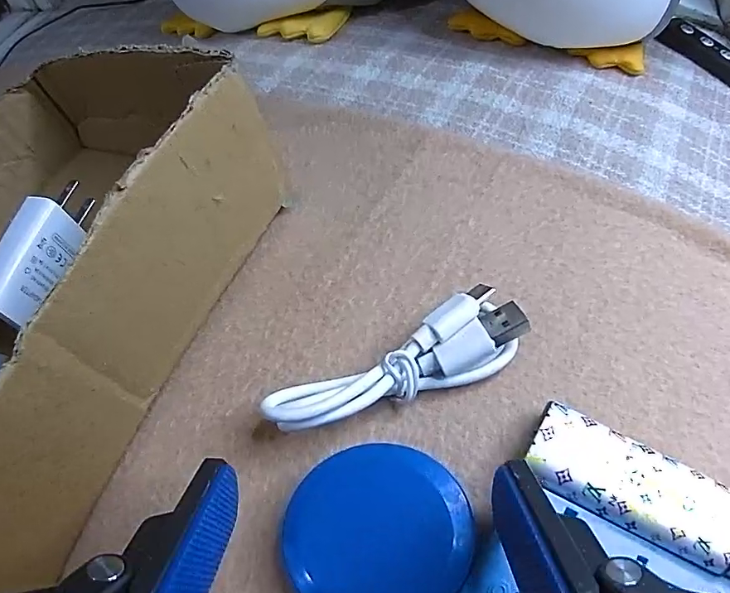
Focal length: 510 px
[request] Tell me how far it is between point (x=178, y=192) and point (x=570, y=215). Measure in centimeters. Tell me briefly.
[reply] Estimated: 13.0 cm.
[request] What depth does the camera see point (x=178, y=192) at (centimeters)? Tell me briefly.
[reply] Depth: 13.8 cm.
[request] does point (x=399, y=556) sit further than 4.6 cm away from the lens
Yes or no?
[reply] Yes.
